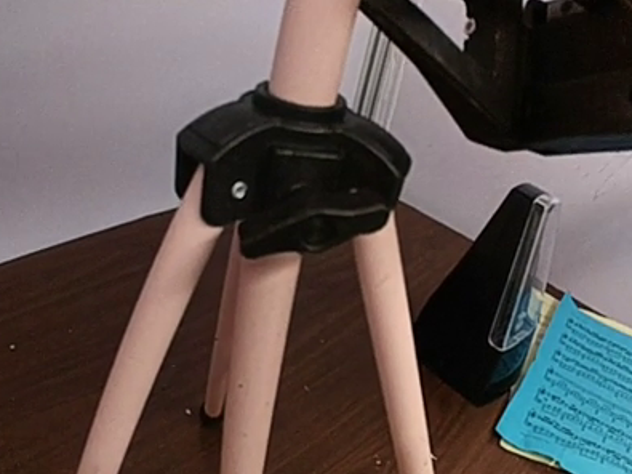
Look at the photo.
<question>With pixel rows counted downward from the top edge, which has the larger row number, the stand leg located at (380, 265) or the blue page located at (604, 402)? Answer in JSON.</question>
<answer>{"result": "the blue page"}</answer>
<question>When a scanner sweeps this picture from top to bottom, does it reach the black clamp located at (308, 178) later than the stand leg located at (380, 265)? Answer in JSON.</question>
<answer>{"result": "no"}</answer>
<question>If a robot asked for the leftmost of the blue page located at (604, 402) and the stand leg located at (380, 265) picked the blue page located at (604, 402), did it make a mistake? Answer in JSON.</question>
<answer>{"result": "yes"}</answer>
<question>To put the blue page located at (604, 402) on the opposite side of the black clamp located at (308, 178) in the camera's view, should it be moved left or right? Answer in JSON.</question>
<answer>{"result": "left"}</answer>
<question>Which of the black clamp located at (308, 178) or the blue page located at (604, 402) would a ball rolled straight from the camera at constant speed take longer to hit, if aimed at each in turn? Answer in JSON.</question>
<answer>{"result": "the blue page"}</answer>
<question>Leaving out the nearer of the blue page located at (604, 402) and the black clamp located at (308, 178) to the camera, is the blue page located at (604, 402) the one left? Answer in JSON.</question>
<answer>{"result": "yes"}</answer>
